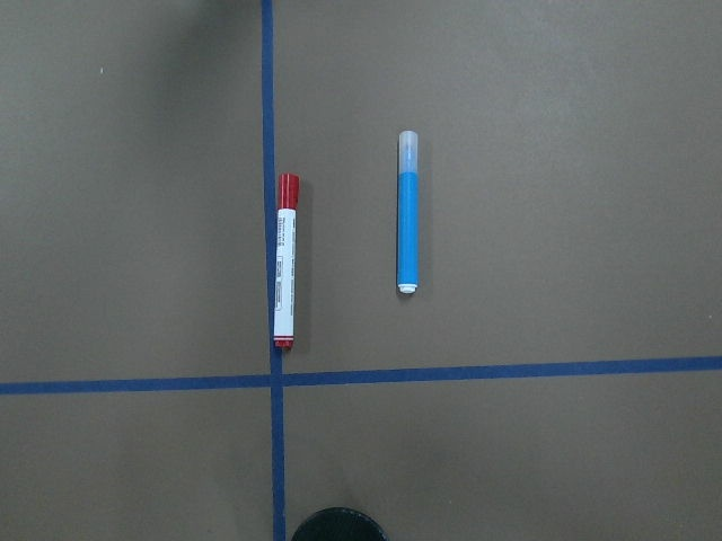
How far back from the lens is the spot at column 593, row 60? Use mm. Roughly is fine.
427 mm
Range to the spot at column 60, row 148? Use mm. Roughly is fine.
481 mm
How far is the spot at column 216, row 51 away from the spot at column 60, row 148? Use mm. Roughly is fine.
170 mm
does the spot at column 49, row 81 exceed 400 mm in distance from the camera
Yes
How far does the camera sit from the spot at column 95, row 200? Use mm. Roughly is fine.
468 mm
